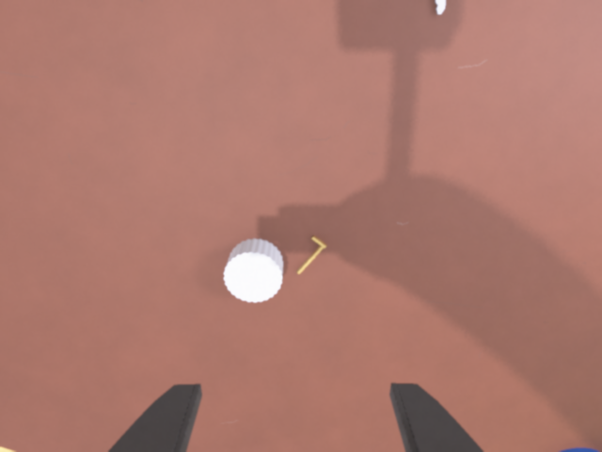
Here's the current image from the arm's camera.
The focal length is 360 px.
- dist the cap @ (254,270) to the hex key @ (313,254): 5 centimetres
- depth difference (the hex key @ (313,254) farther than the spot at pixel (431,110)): 4 centimetres
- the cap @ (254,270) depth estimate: 27 centimetres
